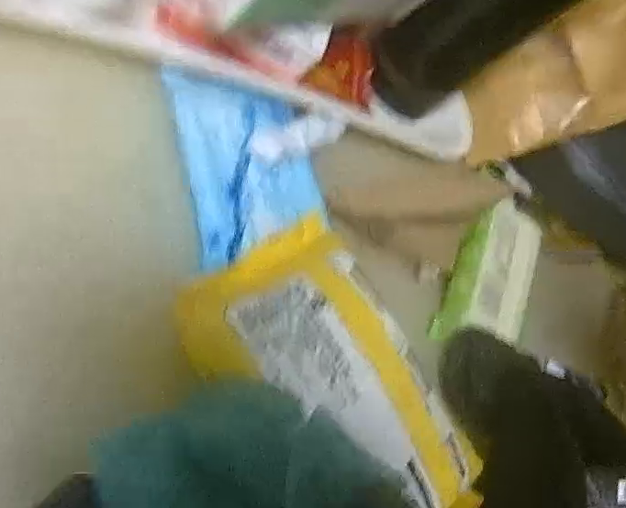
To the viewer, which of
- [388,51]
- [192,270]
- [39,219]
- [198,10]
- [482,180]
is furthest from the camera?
[388,51]

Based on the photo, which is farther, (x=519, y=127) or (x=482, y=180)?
(x=519, y=127)

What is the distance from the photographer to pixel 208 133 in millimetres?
303

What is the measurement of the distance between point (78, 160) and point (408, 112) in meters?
0.241

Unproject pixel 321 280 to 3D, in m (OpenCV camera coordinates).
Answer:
(0.003, 0.010, 0.257)

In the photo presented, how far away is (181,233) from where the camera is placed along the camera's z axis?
11.17 inches

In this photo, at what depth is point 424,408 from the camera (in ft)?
0.838

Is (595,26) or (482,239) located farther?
(595,26)

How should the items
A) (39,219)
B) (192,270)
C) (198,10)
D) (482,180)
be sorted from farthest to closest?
1. (482,180)
2. (198,10)
3. (192,270)
4. (39,219)

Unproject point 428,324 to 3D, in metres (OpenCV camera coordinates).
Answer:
(0.063, 0.037, 0.366)

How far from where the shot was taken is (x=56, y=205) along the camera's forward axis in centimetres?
25.1

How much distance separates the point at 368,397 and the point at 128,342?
9.2cm

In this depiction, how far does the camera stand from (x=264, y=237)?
295mm

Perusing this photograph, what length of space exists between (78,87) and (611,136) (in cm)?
38.5

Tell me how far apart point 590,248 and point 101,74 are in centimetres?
40.2

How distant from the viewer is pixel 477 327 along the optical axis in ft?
1.147

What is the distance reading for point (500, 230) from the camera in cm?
38.7

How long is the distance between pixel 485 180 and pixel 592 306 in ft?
0.711

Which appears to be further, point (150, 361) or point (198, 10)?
point (198, 10)

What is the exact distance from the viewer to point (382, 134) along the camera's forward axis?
39.8cm

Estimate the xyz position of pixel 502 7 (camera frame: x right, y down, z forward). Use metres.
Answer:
(0.113, -0.145, 0.369)

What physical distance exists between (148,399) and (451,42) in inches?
10.98

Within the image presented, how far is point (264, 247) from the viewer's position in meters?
0.266
